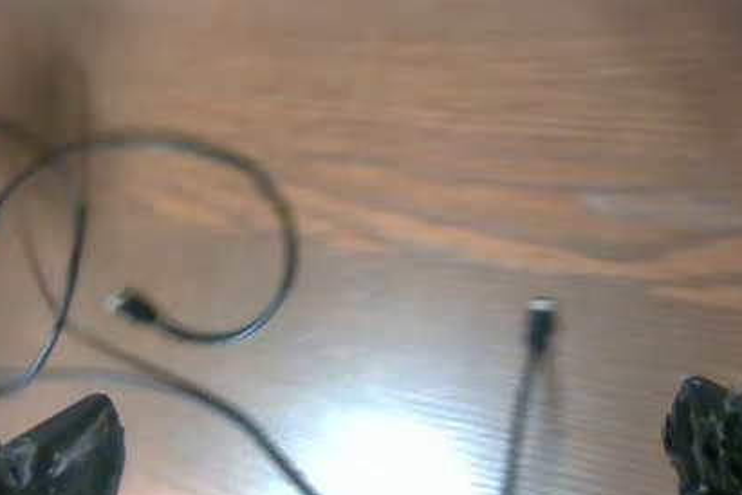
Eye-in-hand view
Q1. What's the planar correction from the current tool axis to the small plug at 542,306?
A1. Right: 0.088 m / down: 0.099 m.

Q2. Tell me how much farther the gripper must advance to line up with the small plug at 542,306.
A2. Approx. 0.206 m.

